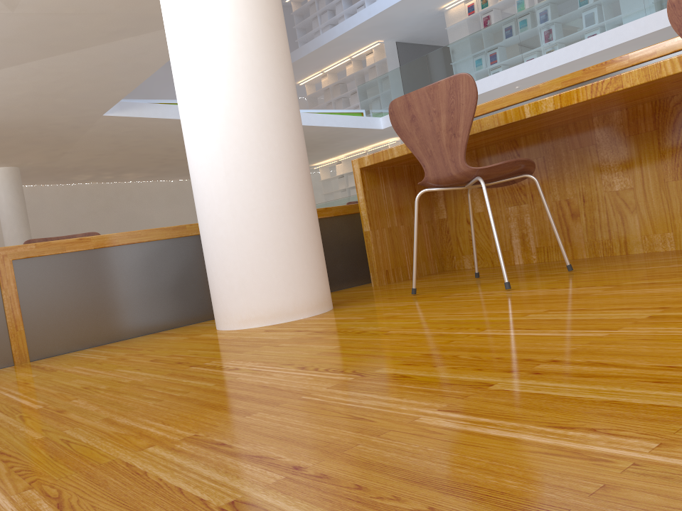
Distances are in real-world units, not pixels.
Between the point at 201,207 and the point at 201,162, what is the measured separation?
0.51 ft

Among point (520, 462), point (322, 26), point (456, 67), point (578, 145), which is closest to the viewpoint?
point (520, 462)

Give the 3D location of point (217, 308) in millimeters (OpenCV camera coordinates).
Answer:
(-426, 185, 2183)

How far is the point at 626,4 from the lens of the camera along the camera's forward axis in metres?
8.08

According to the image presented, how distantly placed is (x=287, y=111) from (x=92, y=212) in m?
12.0

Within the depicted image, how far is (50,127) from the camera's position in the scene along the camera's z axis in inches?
350

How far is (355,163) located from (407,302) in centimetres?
103

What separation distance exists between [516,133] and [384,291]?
848 millimetres

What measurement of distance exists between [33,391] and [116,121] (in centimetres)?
846

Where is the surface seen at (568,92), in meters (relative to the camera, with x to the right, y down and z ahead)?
(0.75, -0.53, 2.07)

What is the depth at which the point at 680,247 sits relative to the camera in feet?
7.55

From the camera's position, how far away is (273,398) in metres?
1.04

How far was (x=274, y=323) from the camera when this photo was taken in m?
2.09

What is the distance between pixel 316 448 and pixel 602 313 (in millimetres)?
809

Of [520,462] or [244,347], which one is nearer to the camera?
[520,462]

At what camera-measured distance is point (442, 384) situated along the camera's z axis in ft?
3.11

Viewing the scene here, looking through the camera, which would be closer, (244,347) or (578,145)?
(244,347)

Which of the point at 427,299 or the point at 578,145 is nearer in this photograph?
the point at 427,299

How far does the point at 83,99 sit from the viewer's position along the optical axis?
807 cm

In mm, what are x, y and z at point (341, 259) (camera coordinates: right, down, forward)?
(0, 21, 3115)

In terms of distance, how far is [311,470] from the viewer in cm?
68

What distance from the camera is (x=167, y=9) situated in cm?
215

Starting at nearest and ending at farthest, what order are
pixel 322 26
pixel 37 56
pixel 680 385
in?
pixel 680 385
pixel 37 56
pixel 322 26
